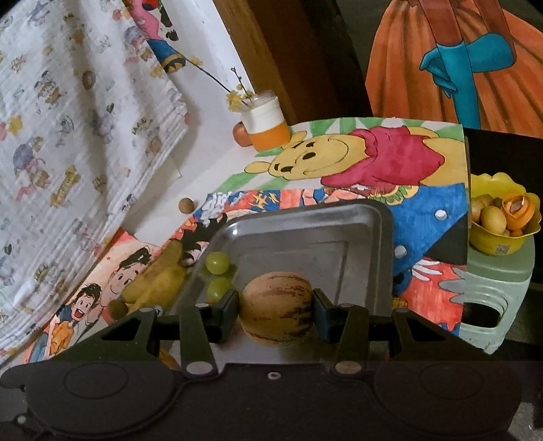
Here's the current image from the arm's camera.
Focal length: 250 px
Prompt: does the surface at x=422, y=260 sit further than 28 cm away from the lens
Reply YES or NO.
Response: NO

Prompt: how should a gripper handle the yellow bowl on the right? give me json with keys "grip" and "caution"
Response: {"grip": "hold it by the rim or sides and keep it level", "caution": "don't tip it or the things inside will spill"}

Prompt: What depth does the camera see the duller brown-striped melon at x=276, y=309 at? I need it in centimeters. Roughly is fine.
Response: Roughly 12 cm

Prompt: Does the metal tray at x=367, y=221 sit beyond the 10 cm mark from the camera? Reply YES or NO.
Response: YES

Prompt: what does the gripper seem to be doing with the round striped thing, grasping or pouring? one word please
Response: grasping

Prompt: Which object, the surface at x=172, y=322 or the surface at x=403, y=183, has more distance to the camera?
Response: The surface at x=403, y=183

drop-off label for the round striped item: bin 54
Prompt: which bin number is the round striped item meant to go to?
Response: bin 54

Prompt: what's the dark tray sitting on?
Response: the dark tray is on a colorful cloth with cartoon characters.

